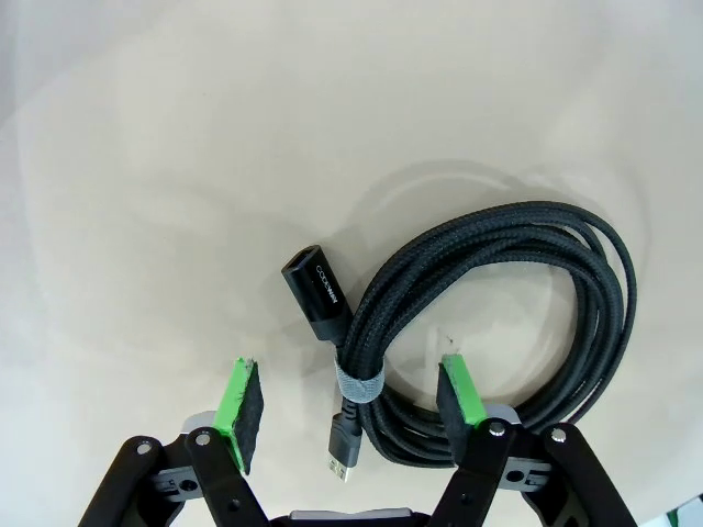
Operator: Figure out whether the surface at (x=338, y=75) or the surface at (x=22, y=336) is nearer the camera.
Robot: Pretty sure it's the surface at (x=338, y=75).
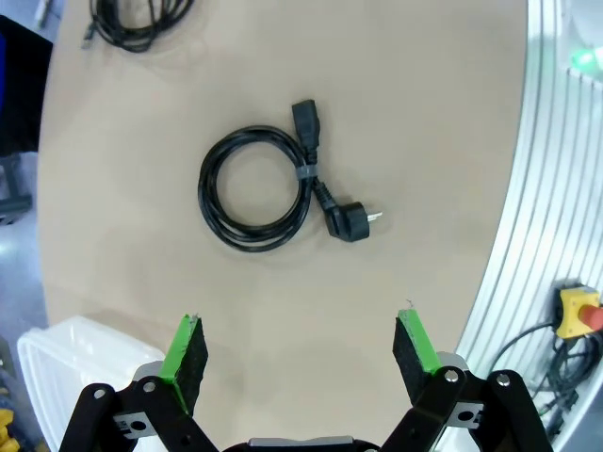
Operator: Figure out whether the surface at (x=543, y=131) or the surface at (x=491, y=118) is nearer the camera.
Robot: Pretty sure it's the surface at (x=491, y=118).
